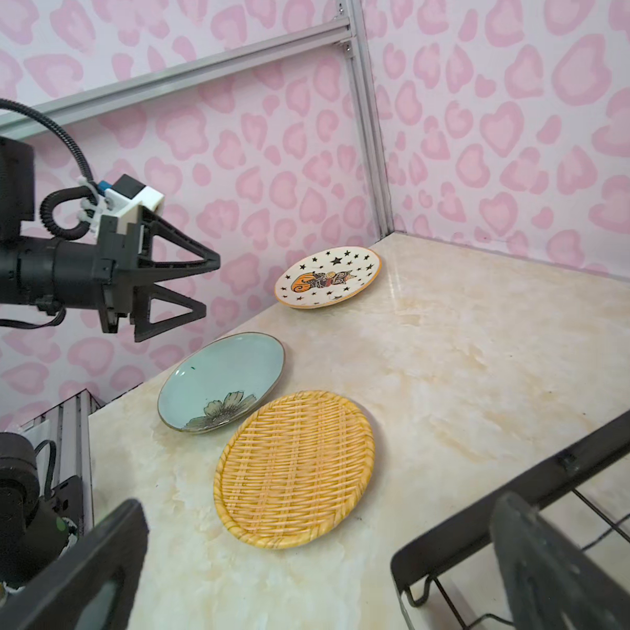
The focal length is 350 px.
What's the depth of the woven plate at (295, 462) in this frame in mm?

390

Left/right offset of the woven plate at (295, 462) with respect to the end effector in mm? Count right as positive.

-19

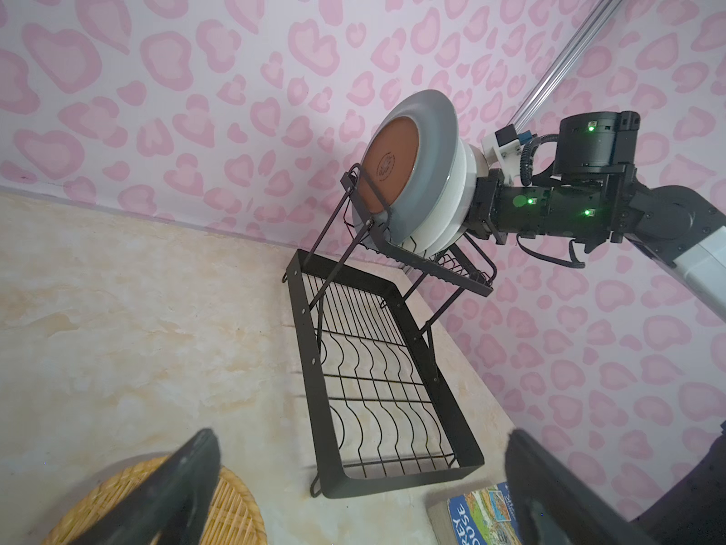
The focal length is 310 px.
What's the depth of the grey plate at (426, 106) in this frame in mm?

404

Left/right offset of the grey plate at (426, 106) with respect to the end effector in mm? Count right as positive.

96

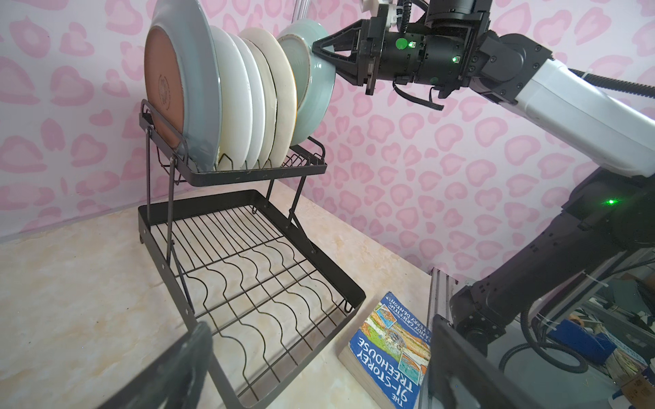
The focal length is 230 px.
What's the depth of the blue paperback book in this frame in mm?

439

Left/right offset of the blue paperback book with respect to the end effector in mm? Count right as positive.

141

